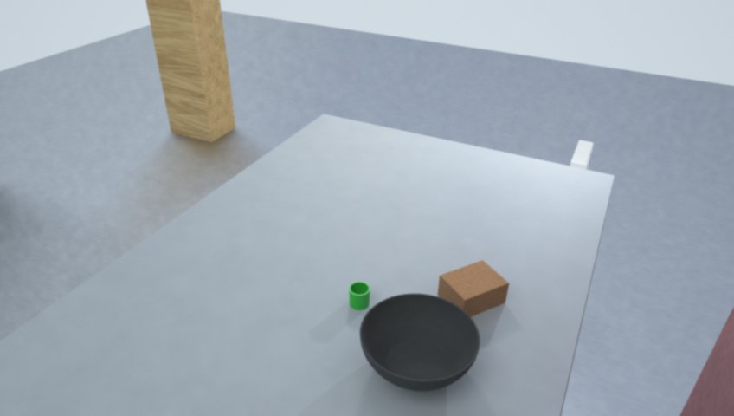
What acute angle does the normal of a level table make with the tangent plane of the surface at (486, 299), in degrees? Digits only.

0

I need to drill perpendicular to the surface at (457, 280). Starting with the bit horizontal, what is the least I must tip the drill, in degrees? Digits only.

90

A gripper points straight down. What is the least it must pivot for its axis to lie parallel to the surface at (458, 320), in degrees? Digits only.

20

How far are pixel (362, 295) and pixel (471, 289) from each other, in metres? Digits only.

0.174

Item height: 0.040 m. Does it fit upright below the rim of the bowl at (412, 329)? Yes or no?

Yes

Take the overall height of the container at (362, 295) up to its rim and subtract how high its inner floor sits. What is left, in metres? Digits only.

0.027

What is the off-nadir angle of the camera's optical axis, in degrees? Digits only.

57

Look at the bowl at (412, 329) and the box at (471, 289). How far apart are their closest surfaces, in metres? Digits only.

0.040

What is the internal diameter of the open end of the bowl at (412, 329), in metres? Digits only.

0.162

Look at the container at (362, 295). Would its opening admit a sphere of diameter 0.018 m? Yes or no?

Yes

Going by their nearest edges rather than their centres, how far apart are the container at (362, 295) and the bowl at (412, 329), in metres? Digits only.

0.059

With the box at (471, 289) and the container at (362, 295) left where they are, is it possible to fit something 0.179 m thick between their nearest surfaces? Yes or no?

No

